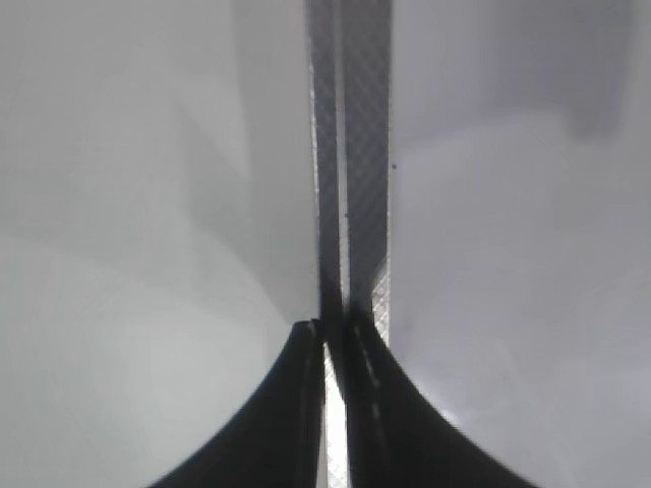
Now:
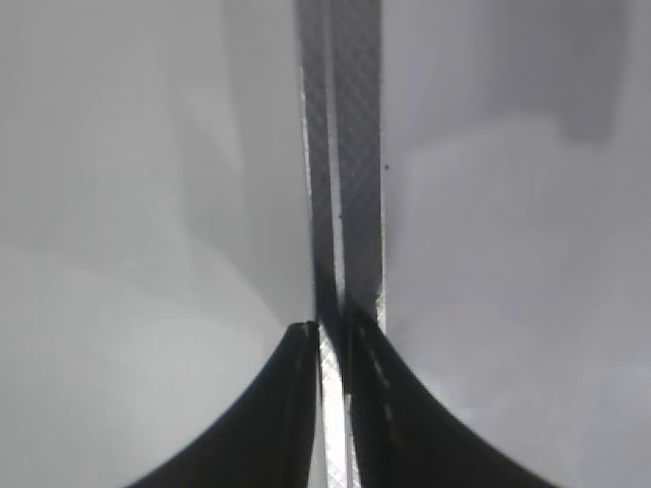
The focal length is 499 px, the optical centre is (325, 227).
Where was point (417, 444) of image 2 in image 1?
on the gripper
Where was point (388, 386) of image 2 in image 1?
on the gripper
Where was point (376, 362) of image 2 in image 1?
on the gripper
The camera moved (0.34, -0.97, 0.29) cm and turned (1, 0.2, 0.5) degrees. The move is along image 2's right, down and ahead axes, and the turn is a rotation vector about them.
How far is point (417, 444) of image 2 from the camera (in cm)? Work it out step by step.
In image 1: it moves with the camera, so can't triangulate
Depth by eye ≈ 7.1 cm
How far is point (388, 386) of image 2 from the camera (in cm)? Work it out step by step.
In image 1: it moves with the camera, so can't triangulate
Depth by eye ≈ 8.7 cm
